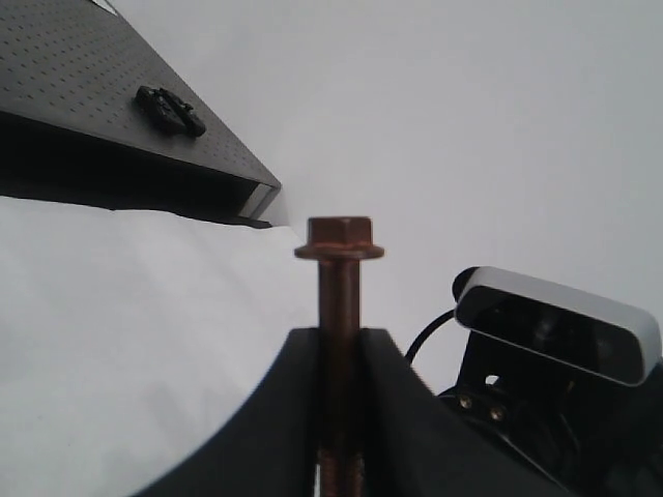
Measured from the camera, point (x=62, y=308) sits behind point (x=445, y=445) by 339 millimeters.
